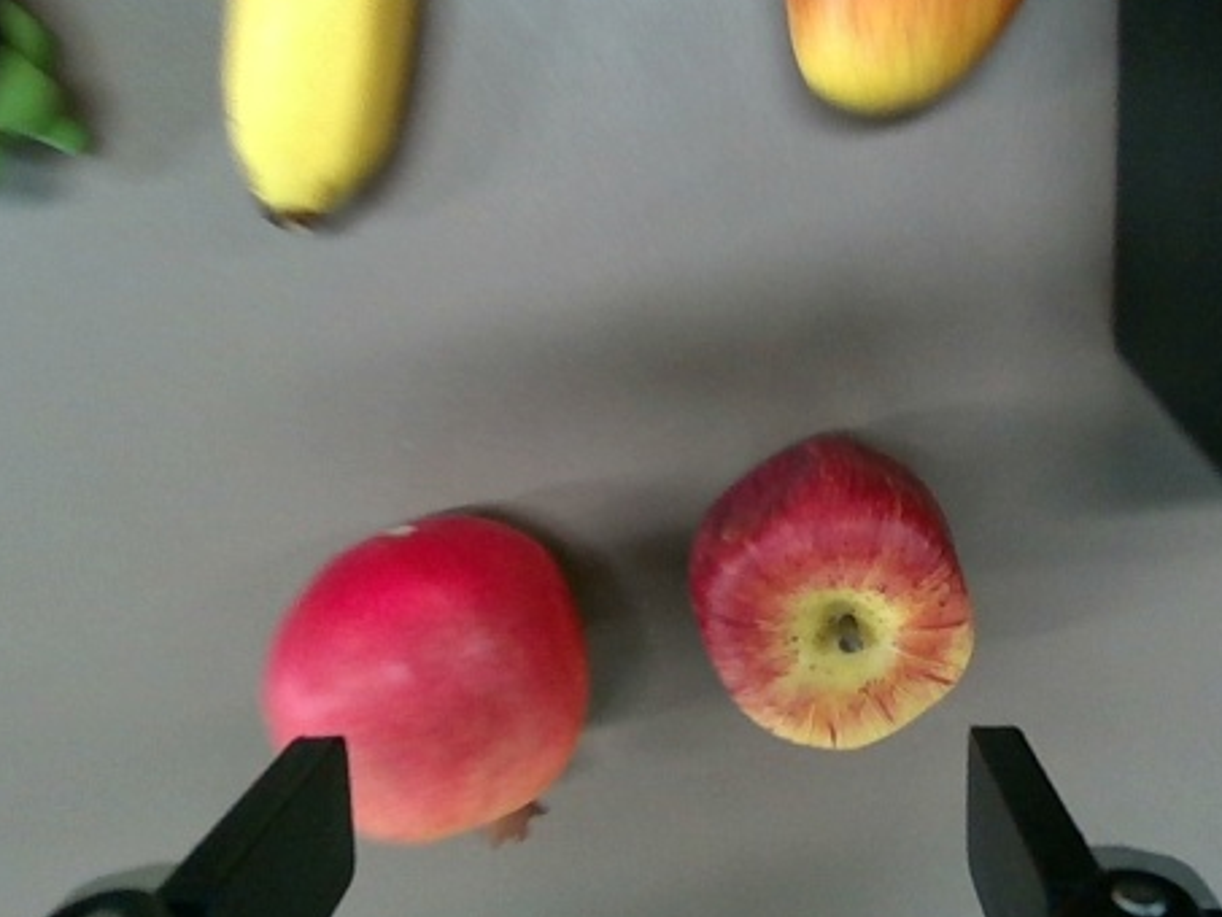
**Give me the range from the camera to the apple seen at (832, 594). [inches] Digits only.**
9.2

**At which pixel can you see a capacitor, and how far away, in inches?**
No capacitor in this image.

